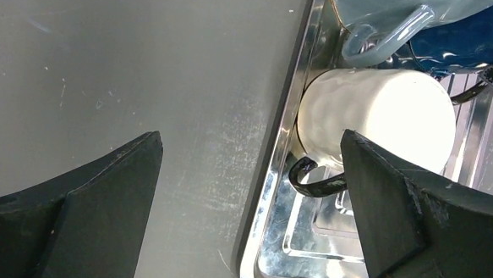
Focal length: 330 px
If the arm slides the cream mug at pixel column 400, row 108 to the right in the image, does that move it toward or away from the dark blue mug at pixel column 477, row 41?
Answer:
toward
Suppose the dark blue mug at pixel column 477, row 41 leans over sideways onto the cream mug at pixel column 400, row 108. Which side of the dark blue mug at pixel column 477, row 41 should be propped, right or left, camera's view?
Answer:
left
